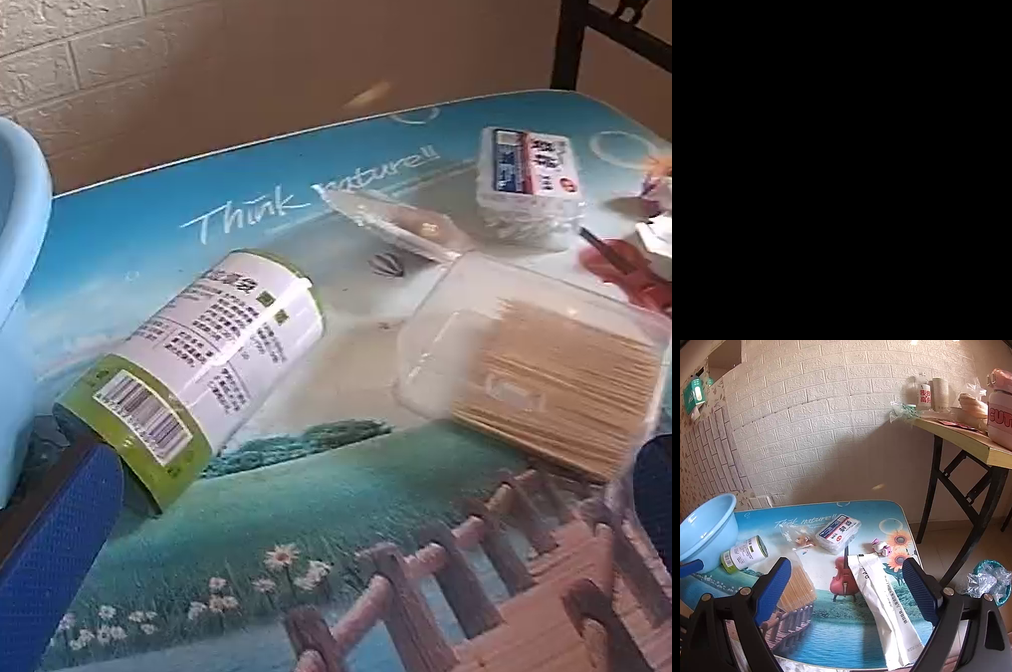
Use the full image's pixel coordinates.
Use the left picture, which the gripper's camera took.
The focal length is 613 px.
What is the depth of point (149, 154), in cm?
77.6
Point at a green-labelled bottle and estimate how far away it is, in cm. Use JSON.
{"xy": [200, 364], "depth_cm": 17.8}
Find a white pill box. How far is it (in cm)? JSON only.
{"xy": [528, 183], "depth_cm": 28.6}
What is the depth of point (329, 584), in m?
0.164
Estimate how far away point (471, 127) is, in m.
0.389
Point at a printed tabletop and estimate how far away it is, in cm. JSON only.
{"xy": [278, 661], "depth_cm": 14.5}
